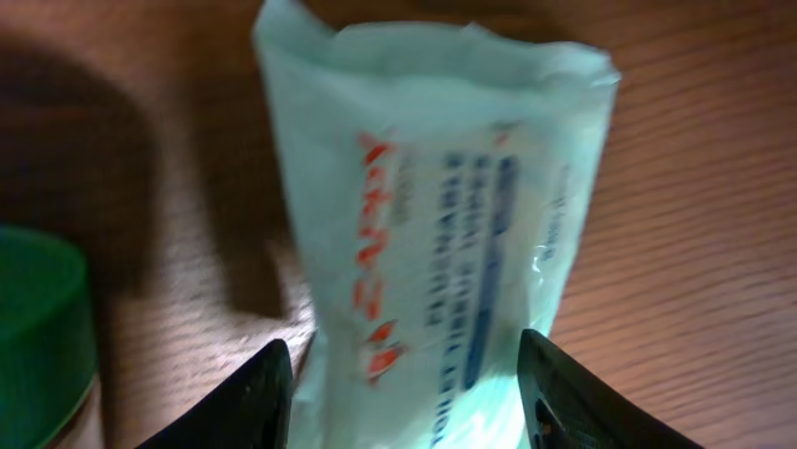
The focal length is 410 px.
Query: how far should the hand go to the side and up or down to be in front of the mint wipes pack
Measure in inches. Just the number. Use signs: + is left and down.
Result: [-0.4, -2.2]
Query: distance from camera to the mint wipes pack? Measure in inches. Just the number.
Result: 3.4
